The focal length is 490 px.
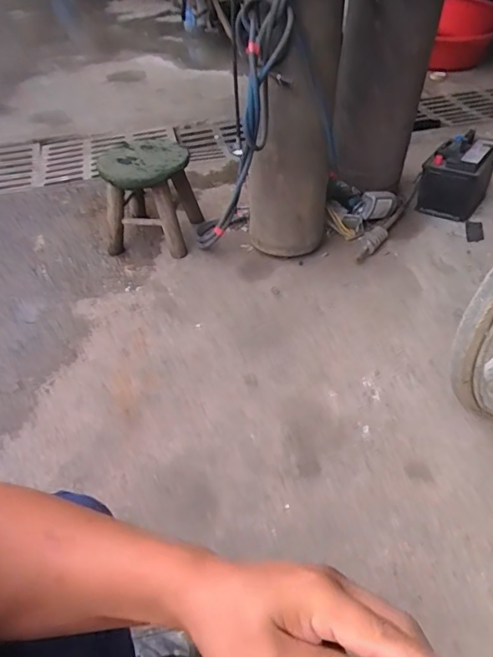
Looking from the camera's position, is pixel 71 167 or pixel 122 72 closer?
pixel 71 167

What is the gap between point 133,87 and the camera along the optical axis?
2.246 metres

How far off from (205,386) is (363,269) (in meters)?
0.595

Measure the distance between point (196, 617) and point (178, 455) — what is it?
735mm

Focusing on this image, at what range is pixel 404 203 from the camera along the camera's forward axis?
5.497ft

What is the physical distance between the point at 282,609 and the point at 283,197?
1.183 meters

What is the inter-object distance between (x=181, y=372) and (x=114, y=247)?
548 mm

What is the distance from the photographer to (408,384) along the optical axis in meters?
1.086

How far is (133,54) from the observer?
253.5cm

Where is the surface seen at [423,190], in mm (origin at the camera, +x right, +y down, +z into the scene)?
(583, -454, 1622)

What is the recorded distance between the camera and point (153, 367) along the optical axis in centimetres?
115.6

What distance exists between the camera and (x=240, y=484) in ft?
3.086

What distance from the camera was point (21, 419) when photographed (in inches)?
41.41

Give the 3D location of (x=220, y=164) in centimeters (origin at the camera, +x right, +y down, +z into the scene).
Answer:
(-10.8, -67.5, 201.2)

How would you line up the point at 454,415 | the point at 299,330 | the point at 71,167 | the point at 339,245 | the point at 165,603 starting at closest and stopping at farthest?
1. the point at 165,603
2. the point at 454,415
3. the point at 299,330
4. the point at 339,245
5. the point at 71,167

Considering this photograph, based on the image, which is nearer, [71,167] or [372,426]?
[372,426]

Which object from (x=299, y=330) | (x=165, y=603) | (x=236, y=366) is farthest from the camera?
(x=299, y=330)

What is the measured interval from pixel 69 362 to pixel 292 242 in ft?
2.219

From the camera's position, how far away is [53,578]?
0.307m

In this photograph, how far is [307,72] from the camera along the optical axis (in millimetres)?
1106

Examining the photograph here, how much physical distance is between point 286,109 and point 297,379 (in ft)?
2.060

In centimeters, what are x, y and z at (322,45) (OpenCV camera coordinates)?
(16.9, -62.5, 108.1)

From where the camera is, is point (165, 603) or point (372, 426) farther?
point (372, 426)
